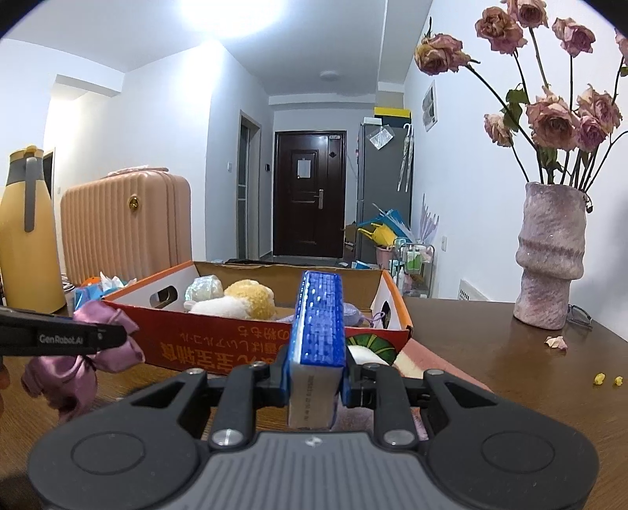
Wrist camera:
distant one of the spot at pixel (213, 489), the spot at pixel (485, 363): the spot at pixel (485, 363)
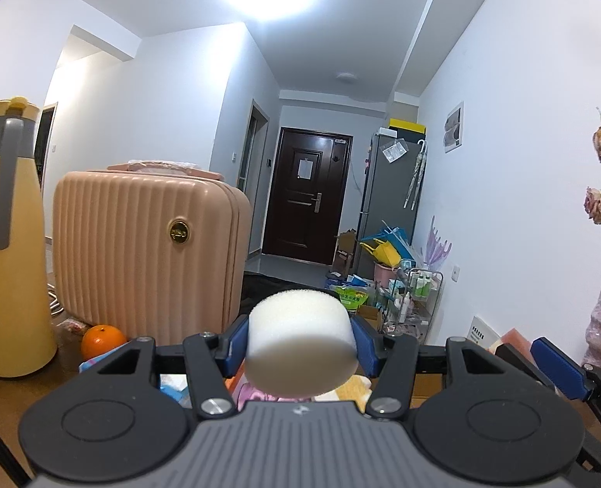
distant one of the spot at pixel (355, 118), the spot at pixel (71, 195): the spot at pixel (355, 118)
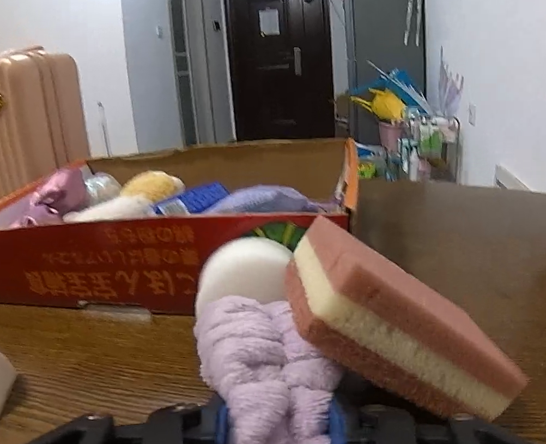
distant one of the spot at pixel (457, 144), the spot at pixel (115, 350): the spot at pixel (457, 144)
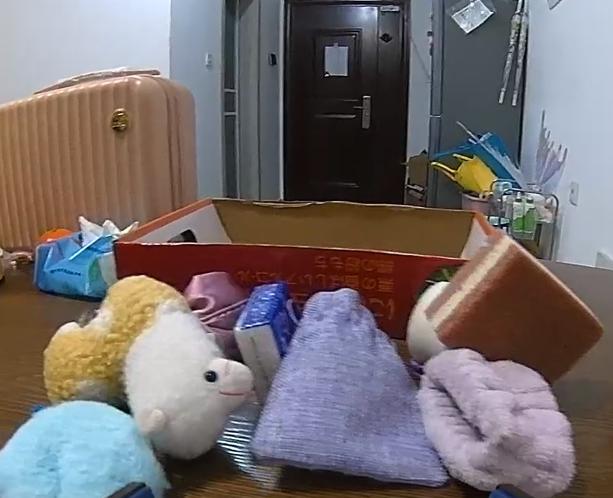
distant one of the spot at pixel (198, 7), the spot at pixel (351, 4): the spot at pixel (351, 4)
